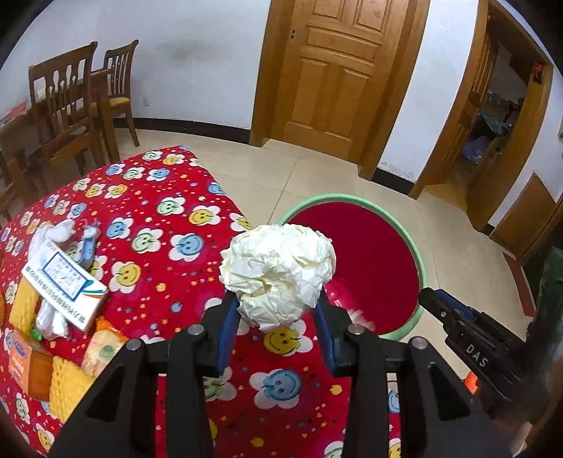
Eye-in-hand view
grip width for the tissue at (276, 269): 54 mm
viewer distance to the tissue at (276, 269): 99 mm
